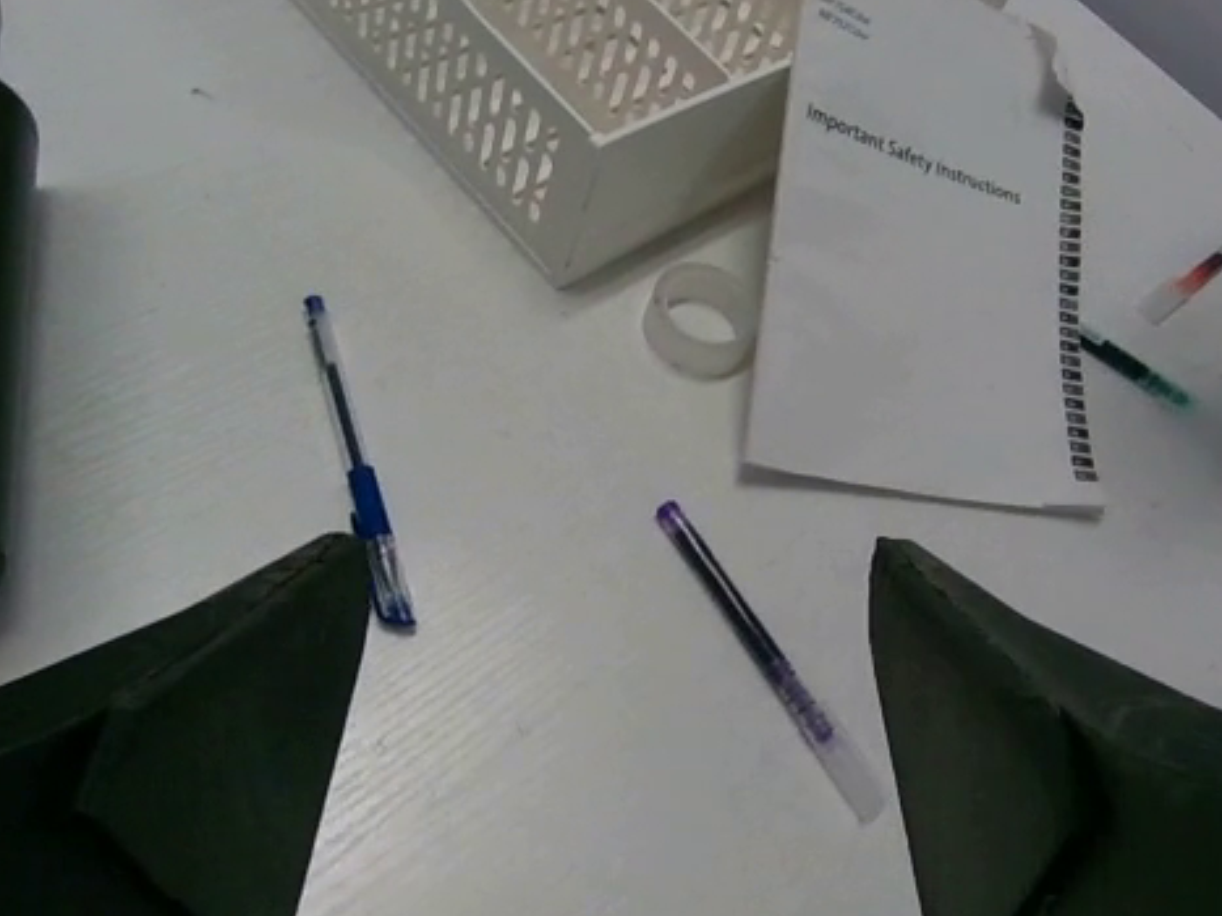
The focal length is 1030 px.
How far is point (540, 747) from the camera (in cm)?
36.3
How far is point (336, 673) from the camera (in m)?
0.14
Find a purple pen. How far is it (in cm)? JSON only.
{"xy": [841, 760], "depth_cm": 38.9}
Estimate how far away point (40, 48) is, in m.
0.46
